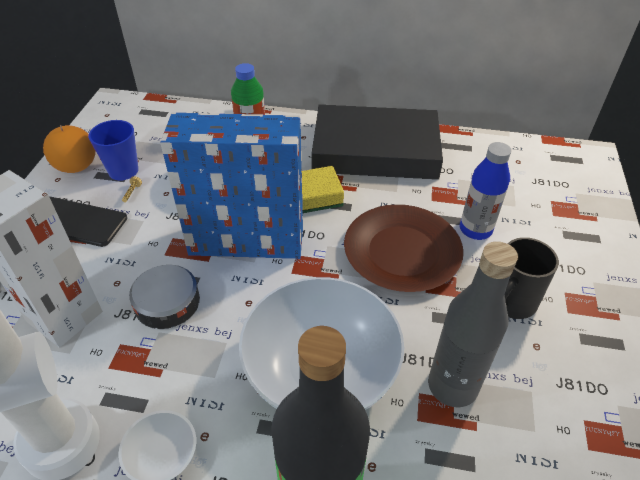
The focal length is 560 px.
Question: Find the depth of the cup @ column 117, row 154.
Answer: It's roughly 86.6 centimeters from the lens.

Question: Range to the box @ column 236, row 183?
Answer: Looks like 69.8 centimeters.

Question: Between the bottle @ column 473, row 329 and the box @ column 236, row 183, what's the distance?
Answer: The distance is about 33.6 centimeters.

